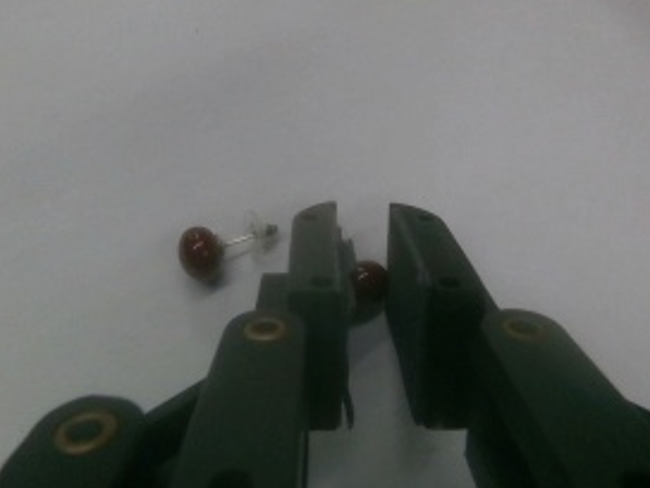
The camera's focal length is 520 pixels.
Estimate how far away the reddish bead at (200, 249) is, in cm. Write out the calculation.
Actual size ≈ 1.1 cm
Edges: (200, 228), (200, 278)
Size in the image = 278 - 228 = 50 px
Distance from the camera = focal length · actual size / size in the image = 520 · 1.1 / 50 = 11.4 cm
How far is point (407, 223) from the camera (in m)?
0.089
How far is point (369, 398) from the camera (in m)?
0.104
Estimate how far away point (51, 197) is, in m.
0.122
